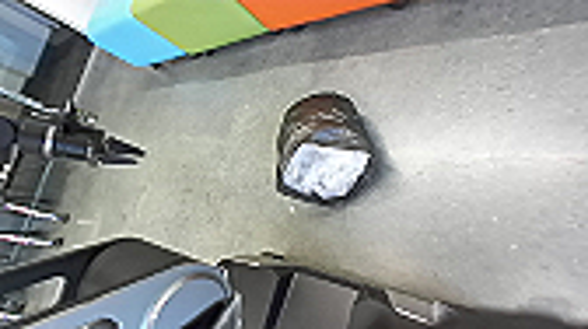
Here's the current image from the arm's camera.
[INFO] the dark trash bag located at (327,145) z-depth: 82.9 cm
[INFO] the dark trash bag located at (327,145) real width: 25.9 cm
